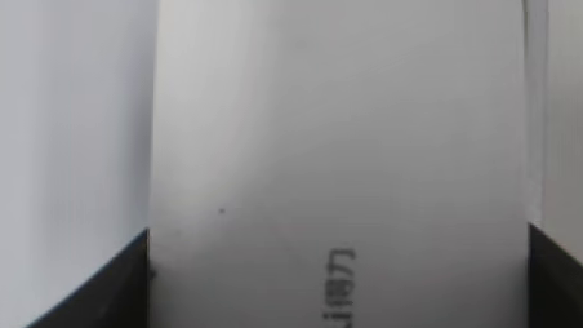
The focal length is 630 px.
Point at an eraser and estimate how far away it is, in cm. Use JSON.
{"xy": [341, 129], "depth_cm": 10.5}
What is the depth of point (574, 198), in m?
0.156
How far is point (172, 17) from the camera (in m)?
0.108
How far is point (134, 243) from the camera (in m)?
0.107
